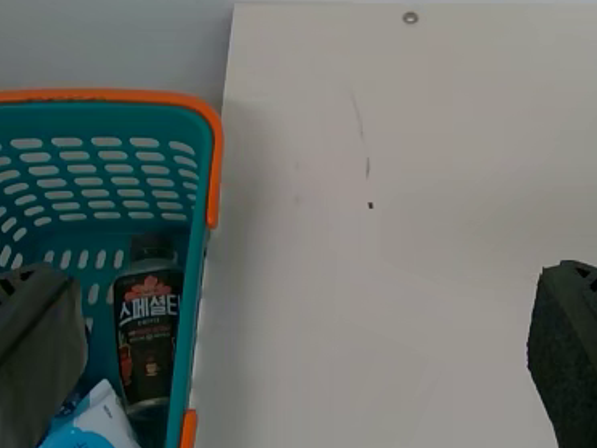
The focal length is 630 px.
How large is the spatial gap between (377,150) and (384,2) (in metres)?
0.167

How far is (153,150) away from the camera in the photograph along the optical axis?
1.805 feet

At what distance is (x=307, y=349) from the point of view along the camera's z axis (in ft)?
1.477

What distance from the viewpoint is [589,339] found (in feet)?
0.292

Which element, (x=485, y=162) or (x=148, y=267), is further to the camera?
(x=148, y=267)

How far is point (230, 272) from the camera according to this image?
0.482 meters

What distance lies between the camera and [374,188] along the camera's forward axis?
0.507 meters

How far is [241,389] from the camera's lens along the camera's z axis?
441 millimetres

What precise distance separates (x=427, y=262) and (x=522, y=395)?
118 mm

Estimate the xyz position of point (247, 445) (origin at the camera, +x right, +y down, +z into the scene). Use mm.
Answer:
(-33, 149, 423)

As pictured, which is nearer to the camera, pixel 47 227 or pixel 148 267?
pixel 148 267

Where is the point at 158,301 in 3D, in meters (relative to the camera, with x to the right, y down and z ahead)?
(-0.119, 0.066, 0.549)

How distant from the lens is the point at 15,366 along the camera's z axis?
0.094 m

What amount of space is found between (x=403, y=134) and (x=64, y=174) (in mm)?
308

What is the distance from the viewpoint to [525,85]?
545 millimetres

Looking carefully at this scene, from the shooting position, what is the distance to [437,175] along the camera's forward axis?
0.509 metres

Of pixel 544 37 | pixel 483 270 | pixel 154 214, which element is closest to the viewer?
pixel 483 270

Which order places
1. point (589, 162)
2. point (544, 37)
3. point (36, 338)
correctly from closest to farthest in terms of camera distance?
point (36, 338) → point (589, 162) → point (544, 37)

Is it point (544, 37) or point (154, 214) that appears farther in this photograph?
point (154, 214)

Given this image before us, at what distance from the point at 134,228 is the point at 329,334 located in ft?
0.940

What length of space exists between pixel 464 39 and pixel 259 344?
1.109 ft

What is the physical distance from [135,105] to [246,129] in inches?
3.61

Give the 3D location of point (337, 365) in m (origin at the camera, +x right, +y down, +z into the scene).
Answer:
(0.028, 0.100, 0.444)
